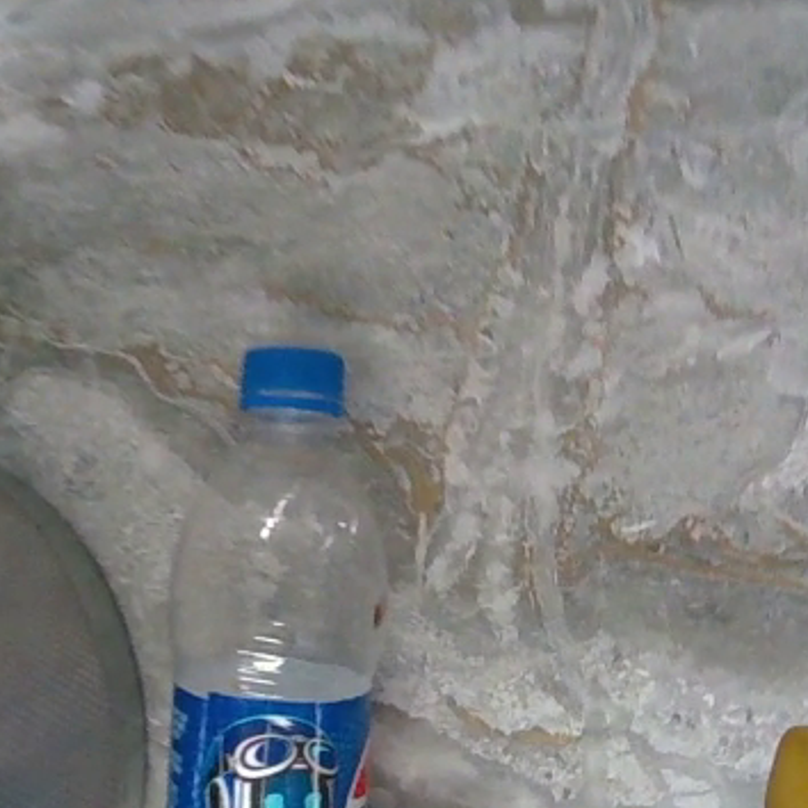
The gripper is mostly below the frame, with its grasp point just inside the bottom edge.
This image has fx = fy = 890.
Query: Is the blue-labelled bottle located at <275, 715> within 0.043 m of the gripper's line of approach? Answer yes or no.
Result: No
Query: How far in the gripper's pointing direction does the blue-labelled bottle located at <275, 715> lie beyond the fingertips, in metres? Digits only.
Result: 0.111
